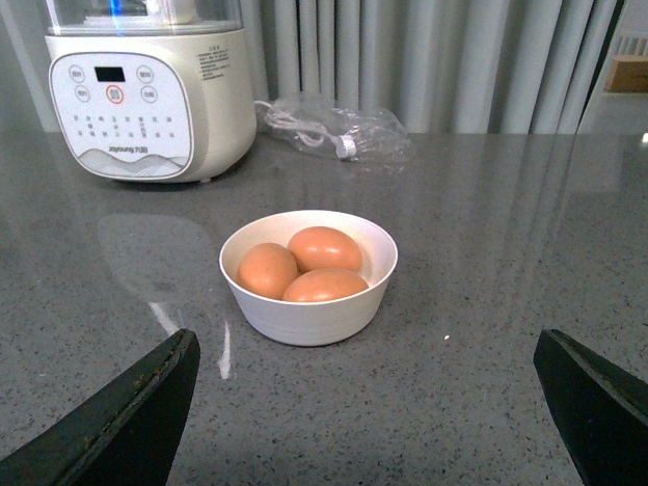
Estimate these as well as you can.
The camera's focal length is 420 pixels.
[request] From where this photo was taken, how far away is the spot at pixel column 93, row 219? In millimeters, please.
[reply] 429 mm
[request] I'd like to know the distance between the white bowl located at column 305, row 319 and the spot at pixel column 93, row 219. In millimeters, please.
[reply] 307 mm
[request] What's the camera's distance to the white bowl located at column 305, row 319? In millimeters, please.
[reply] 237 mm
